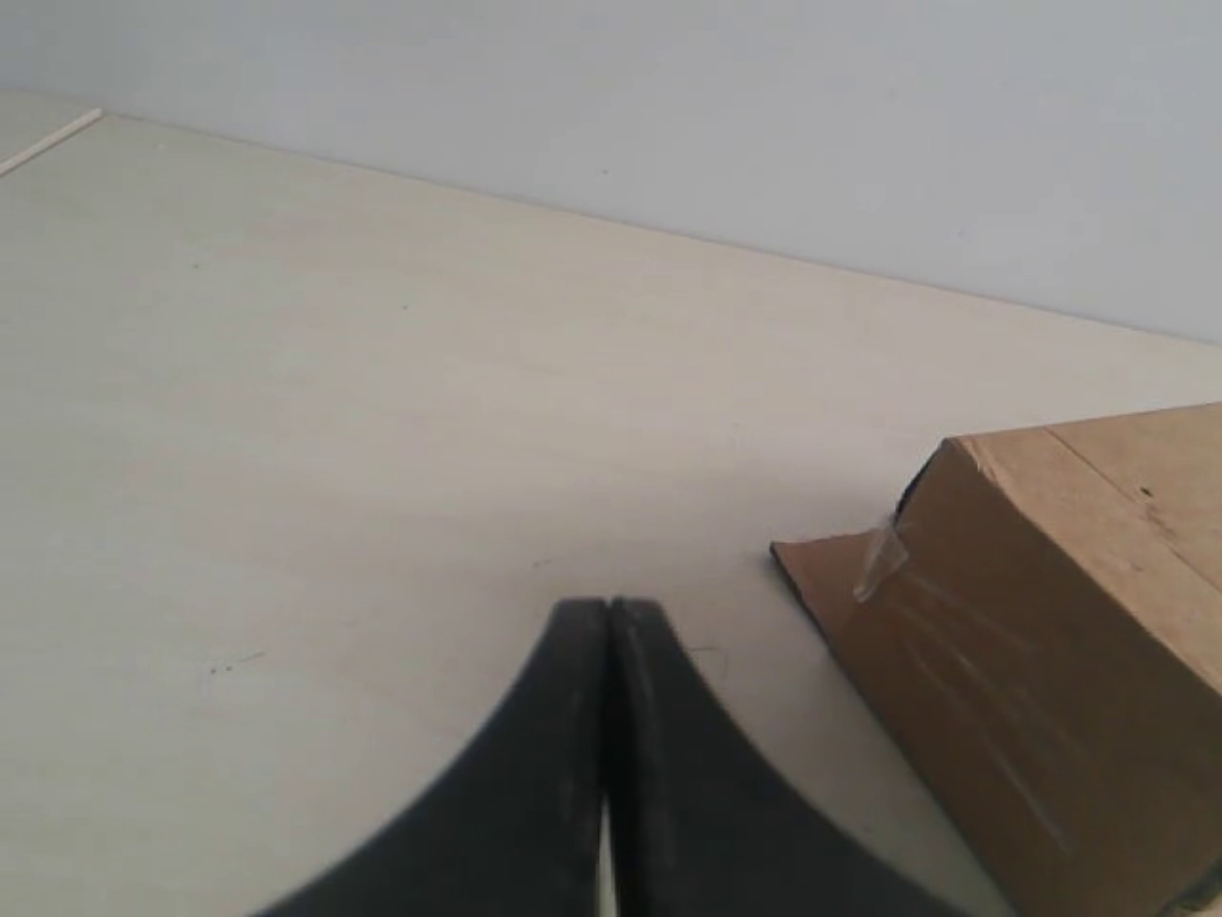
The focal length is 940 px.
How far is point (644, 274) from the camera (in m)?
0.63
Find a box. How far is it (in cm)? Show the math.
Pixel: (1024, 621)
Opposite edges: (997, 434), (997, 879)
Apparent size = 879 - 434 = 445 px
Physical size ≈ 14.1 cm
Depth = focal length · physical size / apparent size = 940 · 14.1 / 445 = 29.8 cm
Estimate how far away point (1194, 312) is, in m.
0.69
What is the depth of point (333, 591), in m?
0.35
